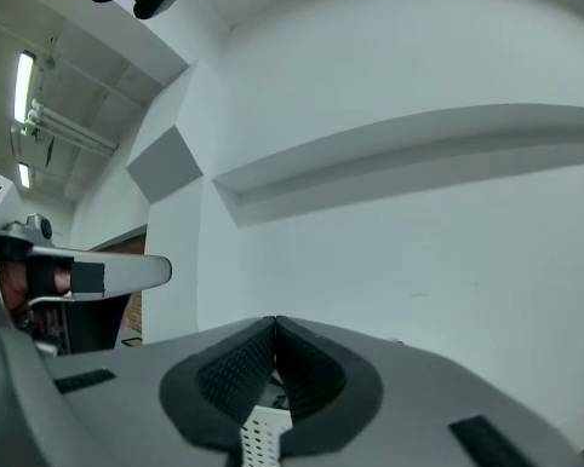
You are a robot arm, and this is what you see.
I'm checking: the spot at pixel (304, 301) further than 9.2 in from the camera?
Yes
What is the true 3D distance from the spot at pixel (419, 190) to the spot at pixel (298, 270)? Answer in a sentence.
The distance is about 17.4 in.
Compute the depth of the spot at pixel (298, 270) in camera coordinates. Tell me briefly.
About 22.7 in from the camera.
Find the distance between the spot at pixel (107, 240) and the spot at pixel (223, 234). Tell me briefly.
About 52.8 in.
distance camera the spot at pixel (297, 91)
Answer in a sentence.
It's about 21.2 in away.
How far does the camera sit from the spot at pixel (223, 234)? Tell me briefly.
Somewhere near 24.7 in.
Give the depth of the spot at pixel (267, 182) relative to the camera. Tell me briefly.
Maybe 26.4 in.
